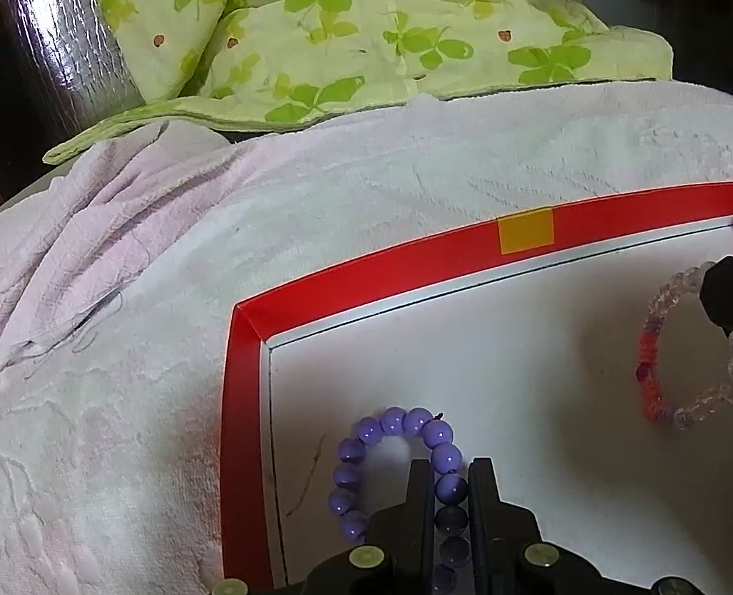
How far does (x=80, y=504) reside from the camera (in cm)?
16.1

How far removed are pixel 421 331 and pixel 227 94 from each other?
508mm

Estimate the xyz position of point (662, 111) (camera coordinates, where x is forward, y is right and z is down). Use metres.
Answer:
(0.321, 0.269, -0.192)

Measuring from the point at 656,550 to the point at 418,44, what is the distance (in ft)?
1.83

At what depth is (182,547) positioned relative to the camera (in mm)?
138

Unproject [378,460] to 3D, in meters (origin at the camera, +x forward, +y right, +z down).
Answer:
(0.140, 0.003, 0.055)

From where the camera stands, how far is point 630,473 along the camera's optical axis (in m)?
0.11

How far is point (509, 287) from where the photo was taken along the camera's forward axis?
177mm

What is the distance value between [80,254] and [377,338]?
27.1 cm

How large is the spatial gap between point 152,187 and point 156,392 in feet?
0.66

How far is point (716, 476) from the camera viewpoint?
3.88 inches

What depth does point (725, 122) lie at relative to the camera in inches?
11.66

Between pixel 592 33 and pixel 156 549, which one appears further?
pixel 592 33

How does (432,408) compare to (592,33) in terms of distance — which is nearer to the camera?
(432,408)

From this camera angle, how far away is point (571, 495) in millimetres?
112

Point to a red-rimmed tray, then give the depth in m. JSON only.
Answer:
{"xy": [242, 441], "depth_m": 0.142}

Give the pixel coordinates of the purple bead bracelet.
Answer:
(373, 441)

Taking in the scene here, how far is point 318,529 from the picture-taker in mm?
128

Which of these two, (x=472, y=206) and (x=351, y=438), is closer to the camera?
(x=351, y=438)
